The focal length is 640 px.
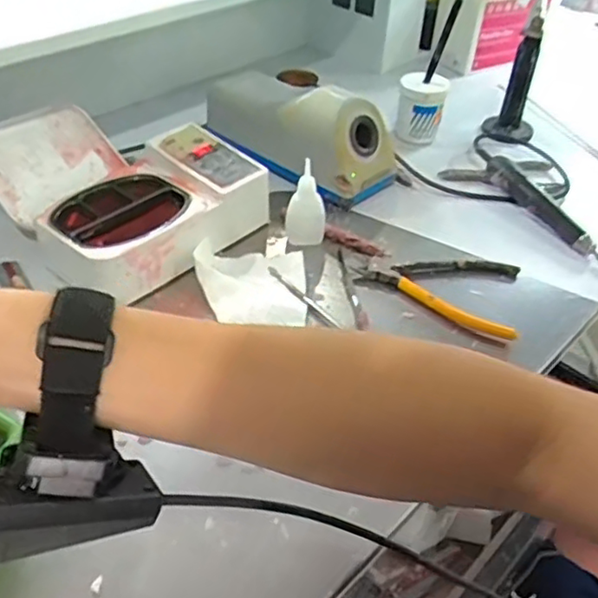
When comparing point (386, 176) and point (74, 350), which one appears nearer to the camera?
point (74, 350)

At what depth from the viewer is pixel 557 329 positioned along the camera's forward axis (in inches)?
21.56

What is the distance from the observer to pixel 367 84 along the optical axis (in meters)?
0.992

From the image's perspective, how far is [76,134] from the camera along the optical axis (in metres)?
0.635

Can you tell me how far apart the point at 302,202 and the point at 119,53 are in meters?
1.034

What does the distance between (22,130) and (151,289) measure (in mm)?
221

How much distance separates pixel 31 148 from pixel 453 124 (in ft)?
1.637

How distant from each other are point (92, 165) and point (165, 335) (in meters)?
0.431

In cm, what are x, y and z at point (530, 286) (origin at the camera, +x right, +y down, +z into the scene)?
(20.9, -1.1, 57.6)

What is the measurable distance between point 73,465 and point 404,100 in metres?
0.648

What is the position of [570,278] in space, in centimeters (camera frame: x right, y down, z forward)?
(25.0, -1.9, 58.8)

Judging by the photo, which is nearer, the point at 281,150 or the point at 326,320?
the point at 326,320

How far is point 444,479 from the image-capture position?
0.279 meters

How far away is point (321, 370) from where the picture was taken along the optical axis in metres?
0.267

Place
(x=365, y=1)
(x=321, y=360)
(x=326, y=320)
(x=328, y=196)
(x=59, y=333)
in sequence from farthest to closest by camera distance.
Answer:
(x=365, y=1), (x=328, y=196), (x=326, y=320), (x=321, y=360), (x=59, y=333)

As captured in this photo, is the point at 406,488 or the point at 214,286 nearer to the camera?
the point at 406,488

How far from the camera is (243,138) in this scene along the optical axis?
712mm

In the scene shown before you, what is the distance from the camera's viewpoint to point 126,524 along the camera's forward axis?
254 mm

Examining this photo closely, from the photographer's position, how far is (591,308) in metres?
0.556

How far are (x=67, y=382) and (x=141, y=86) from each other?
136.6 centimetres

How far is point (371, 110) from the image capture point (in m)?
0.655

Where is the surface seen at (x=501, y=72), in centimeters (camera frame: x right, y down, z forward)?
(30.8, -34.5, 97.2)

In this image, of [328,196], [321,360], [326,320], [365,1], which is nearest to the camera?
[321,360]
